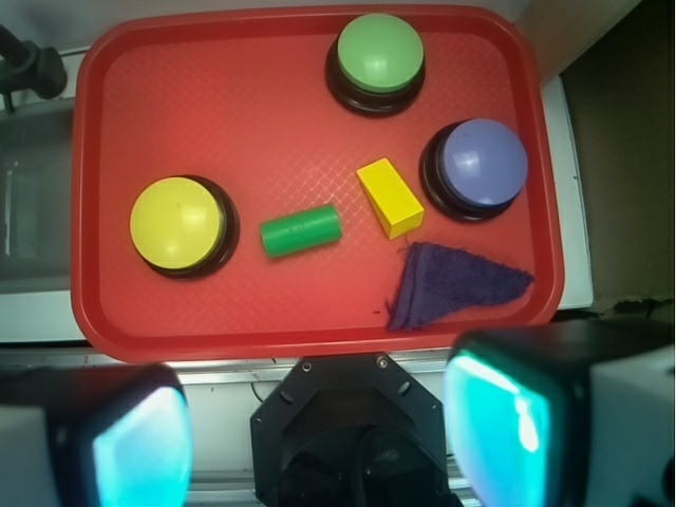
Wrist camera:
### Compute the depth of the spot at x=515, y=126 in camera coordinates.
31.2cm or so.

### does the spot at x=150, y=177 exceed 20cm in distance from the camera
Yes

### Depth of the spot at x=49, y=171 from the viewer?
About 30.4cm from the camera.

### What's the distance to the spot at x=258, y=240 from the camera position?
I'd say 29.7cm.

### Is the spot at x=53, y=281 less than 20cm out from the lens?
No

